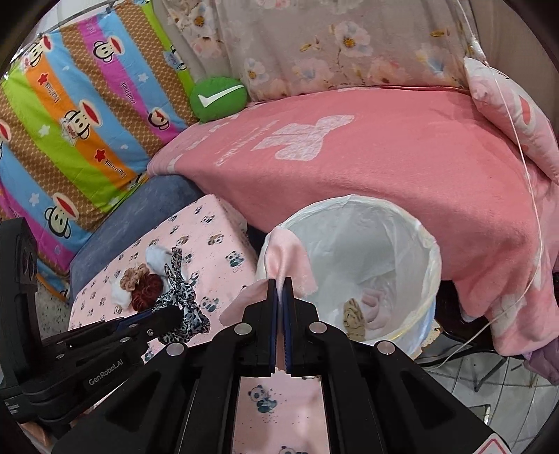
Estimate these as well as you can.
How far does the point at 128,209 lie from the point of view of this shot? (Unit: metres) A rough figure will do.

About 0.82 metres from the camera.

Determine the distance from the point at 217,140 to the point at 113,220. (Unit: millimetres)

Close to 633 millimetres.

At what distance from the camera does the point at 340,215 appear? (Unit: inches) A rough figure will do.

Around 14 inches.

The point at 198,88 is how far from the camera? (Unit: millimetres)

1011 millimetres.

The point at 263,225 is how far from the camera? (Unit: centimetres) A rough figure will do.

Close to 61 centimetres.

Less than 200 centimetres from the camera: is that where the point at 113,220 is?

Yes.

